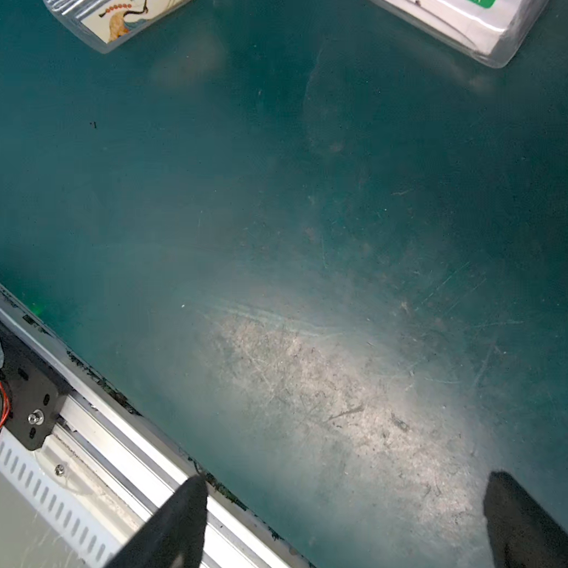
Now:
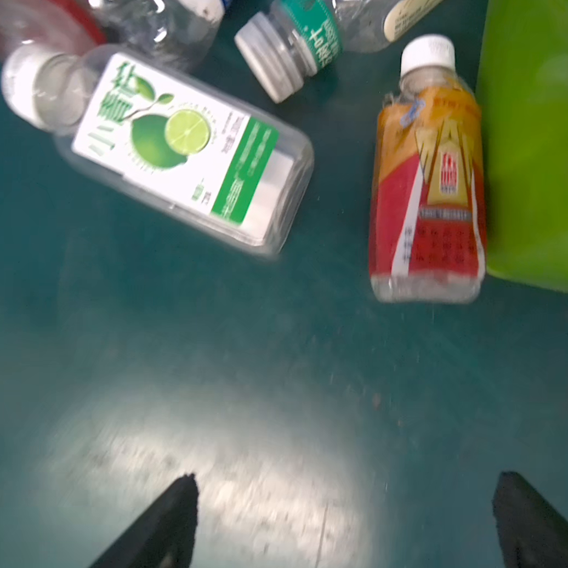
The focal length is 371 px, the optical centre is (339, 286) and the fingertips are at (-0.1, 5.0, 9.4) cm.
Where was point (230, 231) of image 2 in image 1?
[471, 23]
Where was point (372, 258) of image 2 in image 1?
out of view
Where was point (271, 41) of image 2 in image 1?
out of view
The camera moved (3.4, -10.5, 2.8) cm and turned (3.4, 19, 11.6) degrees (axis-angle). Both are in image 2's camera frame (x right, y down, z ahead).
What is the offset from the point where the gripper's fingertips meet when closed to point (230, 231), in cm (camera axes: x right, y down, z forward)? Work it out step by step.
In image 1: (471, 23)
Lens distortion: small
Corrected for the turn = (471, 23) rotated by (-3.4, -19, -11.6) degrees = (293, 56)
Shift in y = 56 - 231 = -175 px
Pixels from centre = 56 - 286 = -230 px
Depth = (focal length · move down - pixels from centre · move ahead) / shift = (371 · (-10.5) - (-230) · 2.8) / (-175) = (-3895.5 - (-644)) / (-175) = -3251.5 / (-175) = 18.6 cm
Right of the camera ≈ -5.5 cm
Down from the camera ≈ -2.6 cm
From the fingertips = (right, down, depth) - fingertips = (-5.5, -2.6, 18.6) - (-0.1, 5.0, 9.4) = (-5.4, -7.6, 9.2) cm
Would the fingertips close on that exact spot? no
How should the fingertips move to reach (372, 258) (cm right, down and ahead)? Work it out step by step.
In image 1: out of view, so can't triangulate
Estimated depth ≈ 19.7 cm
Right of the camera = (x - centre x) · depth / focal length = (372 - 339) · 19.7 / 371 = 1.8 cm
Down from the camera = (y - centre y) · depth / focal length = (258 - 286) · 19.7 / 371 = -1.5 cm
From the fingertips = (right, down, depth) - fingertips = (1.8, -1.5, 19.7) - (-0.1, 5.0, 9.4) = (1.9, -6.5, 10.3) cm
Would the fingertips close on that exact spot? no
